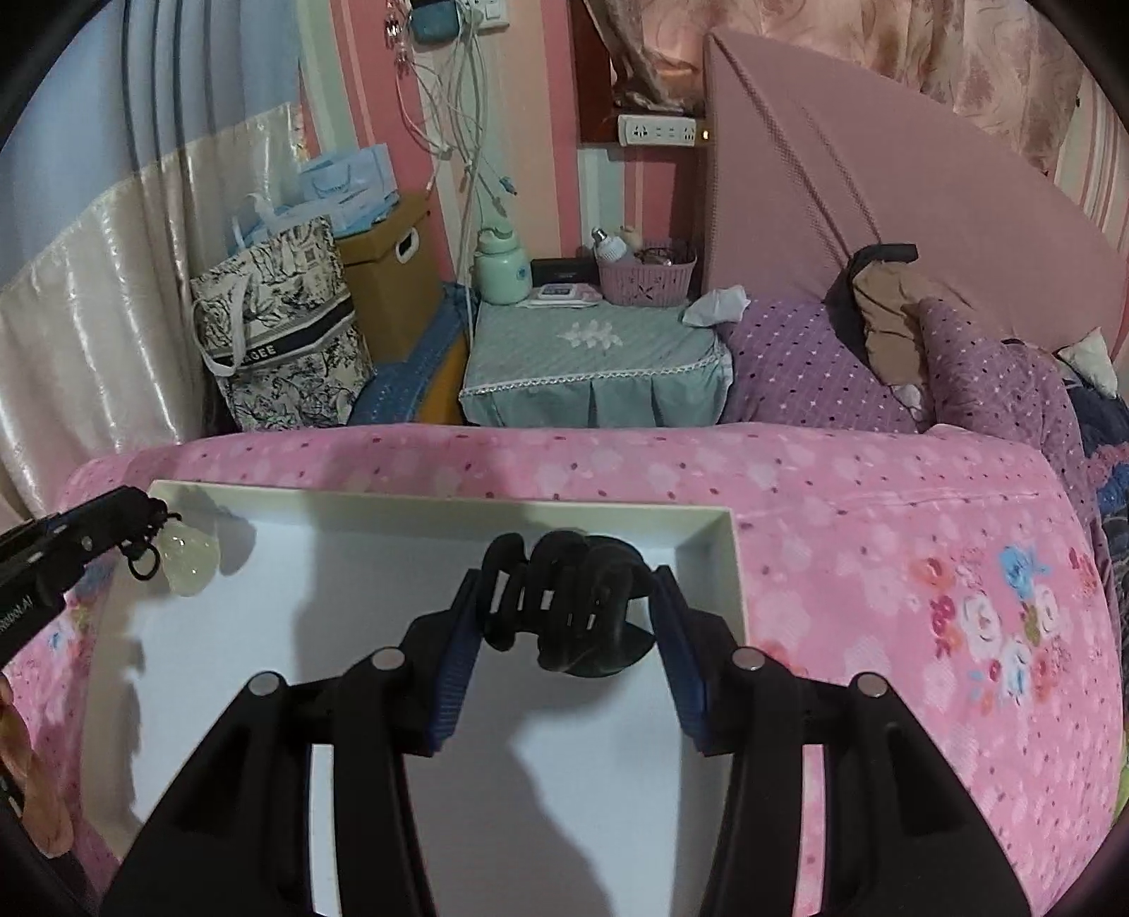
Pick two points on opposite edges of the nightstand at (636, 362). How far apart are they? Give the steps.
Actual size: about 45.8 cm
Edges: (468, 362), (732, 362)
Size in the image = 732 - 468 = 264 px
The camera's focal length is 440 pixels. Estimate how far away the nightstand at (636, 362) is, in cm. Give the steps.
Depth = focal length * actual size / size in the image = 440 * 45.8 / 264 = 76.3 cm
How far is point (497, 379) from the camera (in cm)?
71.3
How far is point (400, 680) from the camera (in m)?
0.07
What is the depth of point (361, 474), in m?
0.22
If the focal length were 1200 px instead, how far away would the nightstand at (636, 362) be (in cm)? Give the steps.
Depth = focal length * actual size / size in the image = 1200 * 45.8 / 264 = 208.2 cm
